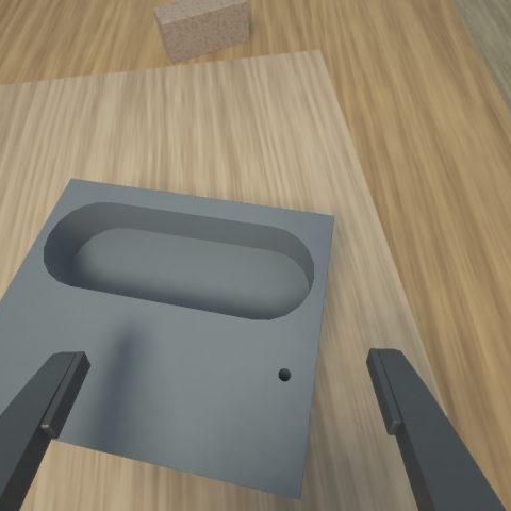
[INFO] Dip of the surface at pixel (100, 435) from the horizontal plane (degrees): 0 degrees
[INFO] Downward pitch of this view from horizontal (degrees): 62 degrees
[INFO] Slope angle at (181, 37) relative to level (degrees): 90 degrees
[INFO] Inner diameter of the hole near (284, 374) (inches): 0.2 inches
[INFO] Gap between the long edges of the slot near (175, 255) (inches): 1.9 inches
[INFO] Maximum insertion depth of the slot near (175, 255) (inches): 1.0 inches
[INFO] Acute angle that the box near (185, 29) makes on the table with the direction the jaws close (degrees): 23 degrees
